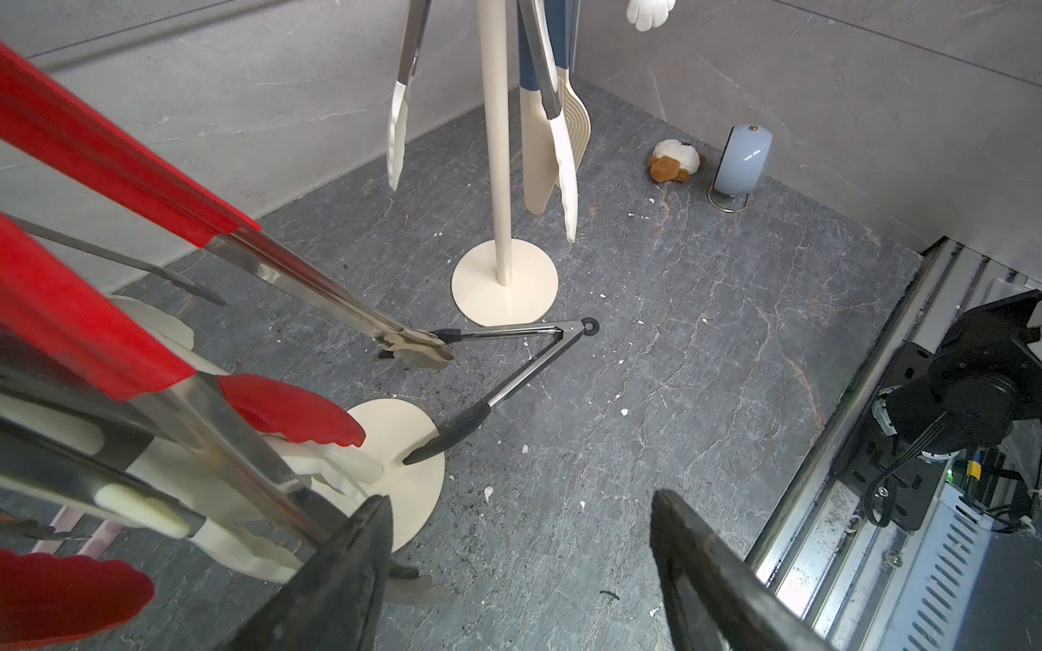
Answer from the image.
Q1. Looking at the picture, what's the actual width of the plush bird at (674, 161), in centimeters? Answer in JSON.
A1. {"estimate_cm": 7.2}

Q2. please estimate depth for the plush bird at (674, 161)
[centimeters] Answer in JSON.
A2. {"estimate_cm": 56.7}

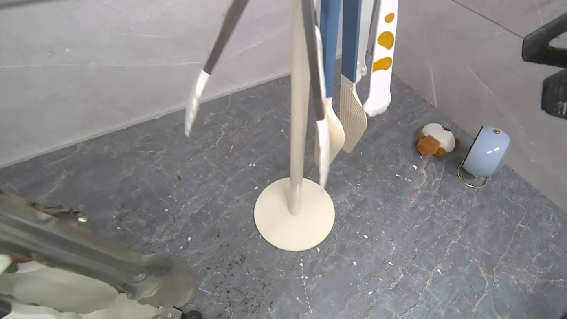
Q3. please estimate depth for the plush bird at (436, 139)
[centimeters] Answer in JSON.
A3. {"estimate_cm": 56.9}

